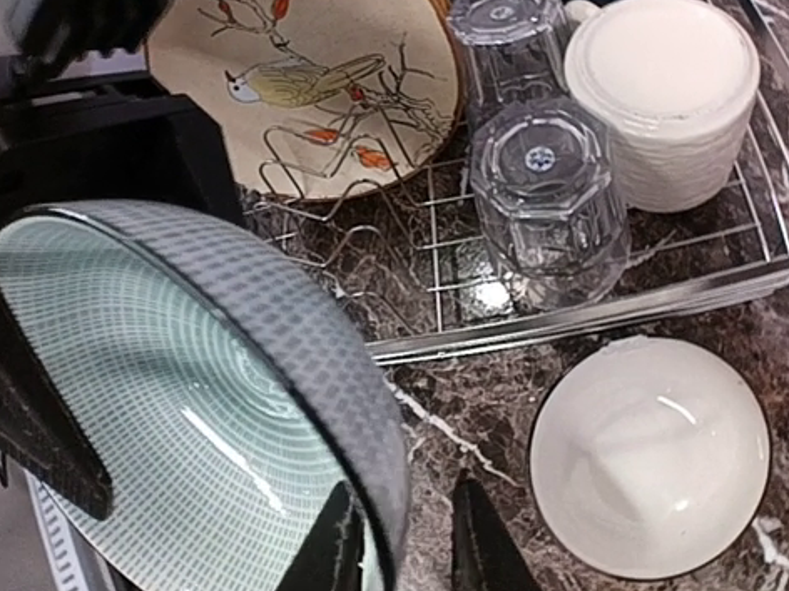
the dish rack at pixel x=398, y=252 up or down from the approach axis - down
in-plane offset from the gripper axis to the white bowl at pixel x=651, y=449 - 12.0 cm to the right, 12.7 cm down
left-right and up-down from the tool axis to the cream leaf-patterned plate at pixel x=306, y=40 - 6.2 cm to the left, 3.8 cm up
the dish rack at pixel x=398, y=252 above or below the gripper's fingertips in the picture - above
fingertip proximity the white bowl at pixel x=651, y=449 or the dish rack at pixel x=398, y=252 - the white bowl
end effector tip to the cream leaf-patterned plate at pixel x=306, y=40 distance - 29.0 cm
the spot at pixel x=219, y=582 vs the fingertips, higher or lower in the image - lower
